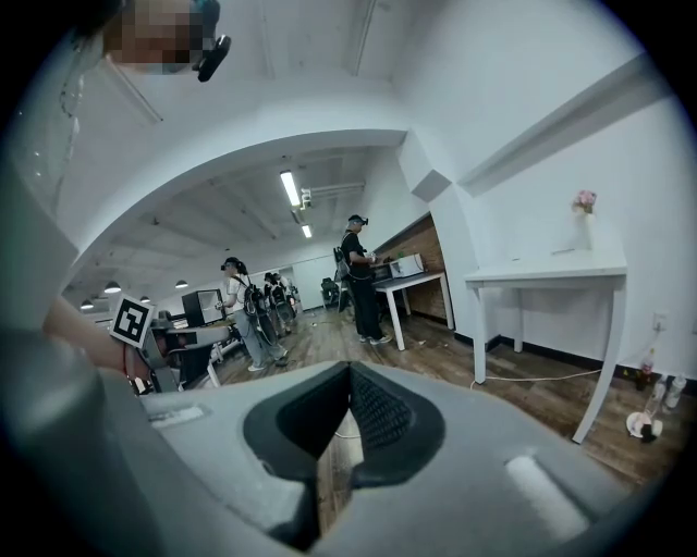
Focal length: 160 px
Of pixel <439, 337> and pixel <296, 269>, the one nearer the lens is pixel <439, 337>.
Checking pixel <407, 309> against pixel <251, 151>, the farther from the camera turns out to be pixel <407, 309>.
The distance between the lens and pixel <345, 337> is 2.68 metres.
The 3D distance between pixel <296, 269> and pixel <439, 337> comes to 4.84 metres.
